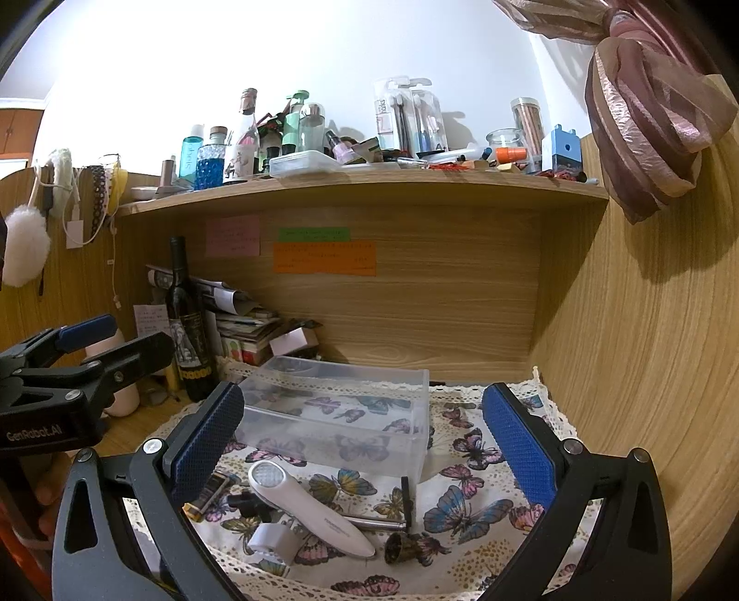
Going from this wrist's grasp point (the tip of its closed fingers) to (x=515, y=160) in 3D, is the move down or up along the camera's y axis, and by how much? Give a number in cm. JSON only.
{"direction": "up", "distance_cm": 21.3}

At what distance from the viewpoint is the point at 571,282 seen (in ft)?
1.127

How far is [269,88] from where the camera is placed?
0.483 m

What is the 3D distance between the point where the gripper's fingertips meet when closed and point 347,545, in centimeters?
18.7

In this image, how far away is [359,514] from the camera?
241mm

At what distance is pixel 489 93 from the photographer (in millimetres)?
413

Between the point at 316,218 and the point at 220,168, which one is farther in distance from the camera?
the point at 316,218

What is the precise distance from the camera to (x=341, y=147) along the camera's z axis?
0.395m

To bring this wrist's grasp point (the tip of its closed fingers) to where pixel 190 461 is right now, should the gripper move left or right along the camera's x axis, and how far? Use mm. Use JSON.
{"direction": "left", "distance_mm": 52}

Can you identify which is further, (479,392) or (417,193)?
(479,392)

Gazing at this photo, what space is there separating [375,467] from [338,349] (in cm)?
30.2

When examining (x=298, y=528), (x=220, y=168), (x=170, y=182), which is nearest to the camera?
(x=298, y=528)

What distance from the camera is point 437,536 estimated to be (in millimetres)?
206

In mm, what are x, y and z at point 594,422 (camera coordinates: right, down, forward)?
(289, 145, 245)

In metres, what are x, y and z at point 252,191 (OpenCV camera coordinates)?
(-0.133, -0.139, 0.308)

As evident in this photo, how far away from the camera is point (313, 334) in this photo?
1.857ft

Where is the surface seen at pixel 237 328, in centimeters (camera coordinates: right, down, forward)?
(-21.9, 3.9, 46.7)

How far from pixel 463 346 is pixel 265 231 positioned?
1.498 ft

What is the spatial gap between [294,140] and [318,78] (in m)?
0.222

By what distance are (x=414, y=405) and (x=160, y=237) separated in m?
0.620

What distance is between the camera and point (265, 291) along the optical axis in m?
0.573

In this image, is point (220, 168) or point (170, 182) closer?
point (220, 168)

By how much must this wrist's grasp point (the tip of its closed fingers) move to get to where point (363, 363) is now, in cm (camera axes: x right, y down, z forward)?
(0.1, 7.8, 44.3)

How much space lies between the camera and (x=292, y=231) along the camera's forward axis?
53.3 centimetres

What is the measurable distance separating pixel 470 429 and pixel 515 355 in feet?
0.711

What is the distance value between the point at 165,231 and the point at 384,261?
493 millimetres

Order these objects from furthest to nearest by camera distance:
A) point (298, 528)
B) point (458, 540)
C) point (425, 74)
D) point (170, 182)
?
point (425, 74) → point (170, 182) → point (298, 528) → point (458, 540)
